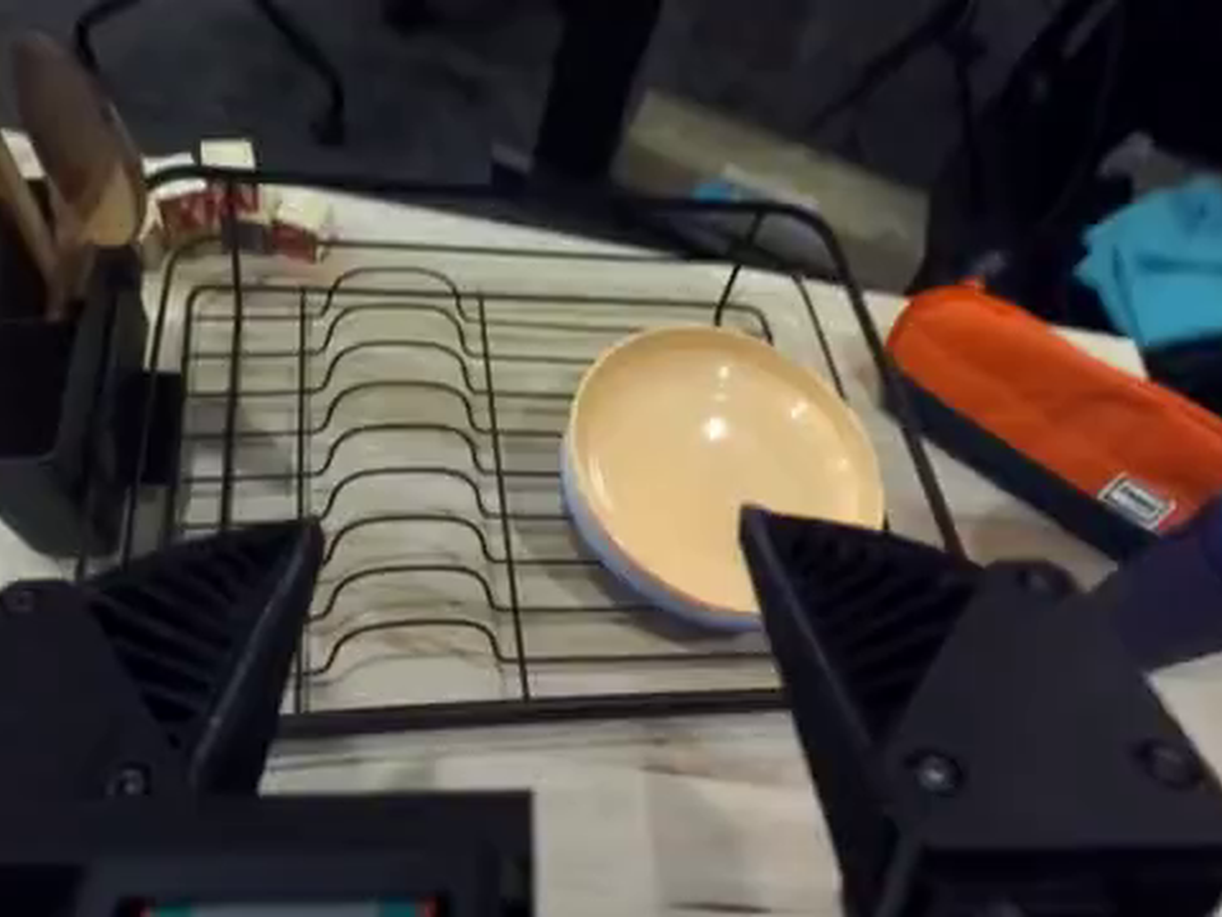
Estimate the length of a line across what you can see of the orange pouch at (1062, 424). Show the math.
Actual span ≈ 9.9 cm
Opposite edges: (1023, 497), (1099, 359)
Span in pixels = √((1099 − 1023)² + (497 − 359)²) = 158 px
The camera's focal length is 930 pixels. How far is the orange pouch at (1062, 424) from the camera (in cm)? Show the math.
Depth = focal length × actual span / span in pixels = 930 × 9.9 / 158 = 58.3 cm
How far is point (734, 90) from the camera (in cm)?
226.0
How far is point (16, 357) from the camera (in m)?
0.414
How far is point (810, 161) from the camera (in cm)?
198.9
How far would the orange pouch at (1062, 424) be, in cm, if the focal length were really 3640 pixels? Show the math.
Depth = focal length × actual span / span in pixels = 3640 × 9.9 / 158 = 228.1 cm
